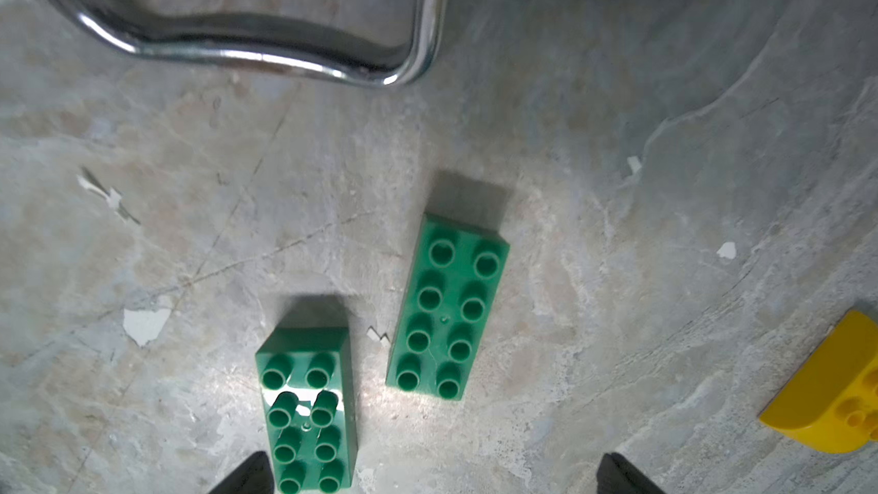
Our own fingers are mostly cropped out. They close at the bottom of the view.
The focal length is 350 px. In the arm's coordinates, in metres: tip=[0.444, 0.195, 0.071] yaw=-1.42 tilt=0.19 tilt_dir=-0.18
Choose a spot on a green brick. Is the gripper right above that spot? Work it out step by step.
Green brick: pixel (461, 254)
Spot straight below the gripper: (425, 378)
Offset right in the image ~ 0.012 m
Offset up in the image ~ 0.048 m
Image right, in the arm's axes = (cos(yaw), sin(yaw)) = (cos(-1.42), sin(-1.42)) = (0.150, -0.989)
Image up, in the arm's axes = (-sin(yaw), cos(yaw)) = (0.989, 0.150)
Move = offset right * image right + offset up * image up = 0.012 * (0.150, -0.989) + 0.048 * (0.989, 0.150) = (0.049, -0.005) m
Goal = tip + move = (0.444, 0.195) + (0.049, -0.005) = (0.493, 0.190) m
Length of the move = sqrt(0.049**2 + (-0.005)**2) = 0.049 m
Lined up (within 0.02 m)? 0.049 >= 0.02, so no
